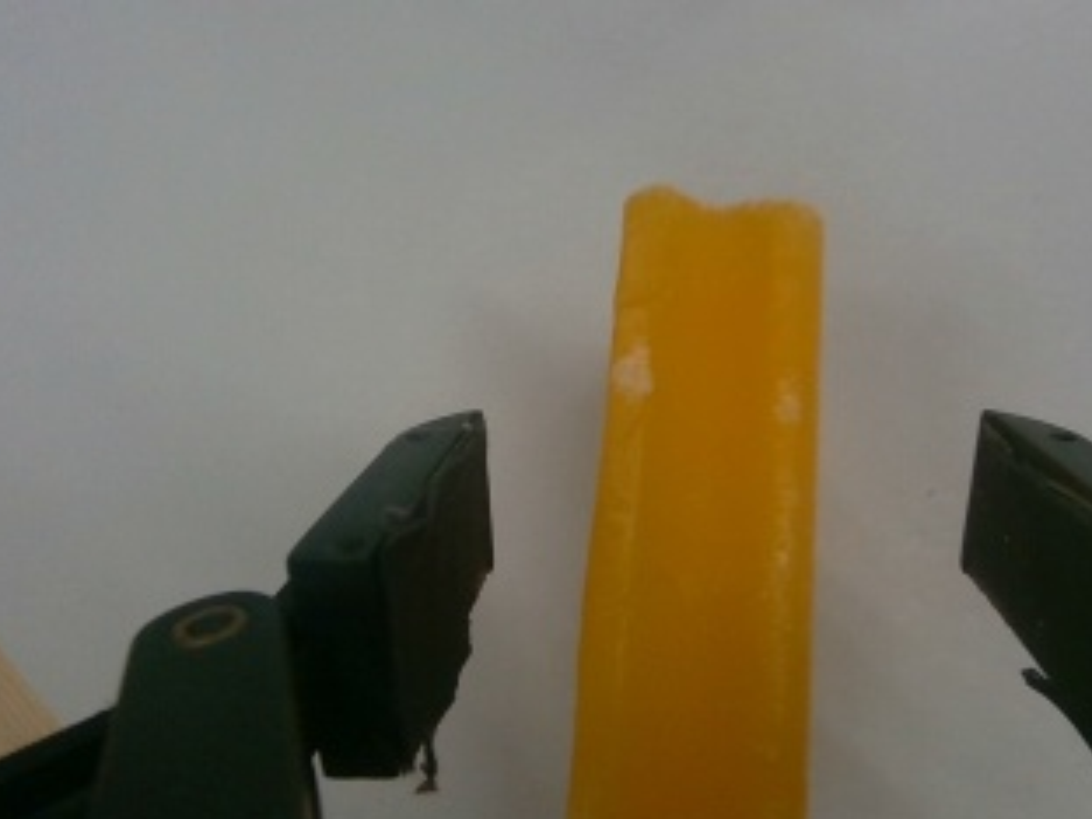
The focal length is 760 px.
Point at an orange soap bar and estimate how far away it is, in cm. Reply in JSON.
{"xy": [694, 652], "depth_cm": 9.5}
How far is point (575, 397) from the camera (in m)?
0.169
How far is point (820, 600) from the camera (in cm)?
15.7
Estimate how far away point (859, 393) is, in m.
0.168
